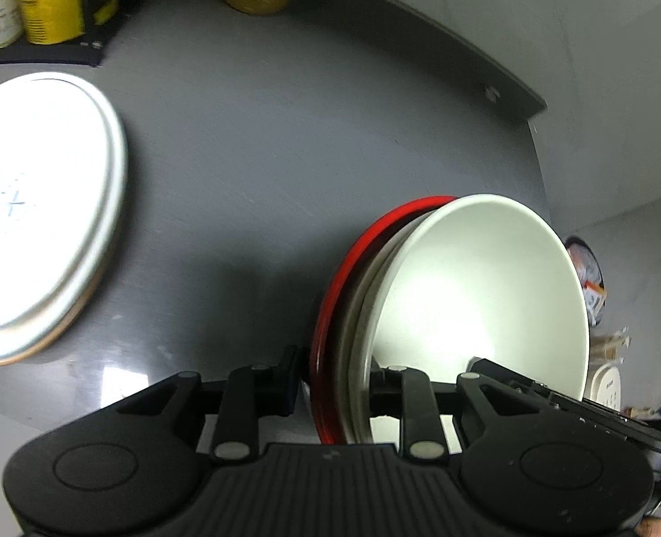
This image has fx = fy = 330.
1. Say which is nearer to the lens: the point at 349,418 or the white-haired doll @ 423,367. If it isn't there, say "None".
None
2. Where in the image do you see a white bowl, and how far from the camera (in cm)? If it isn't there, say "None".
480,289, 18.6 centimeters
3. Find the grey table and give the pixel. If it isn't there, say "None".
288,154
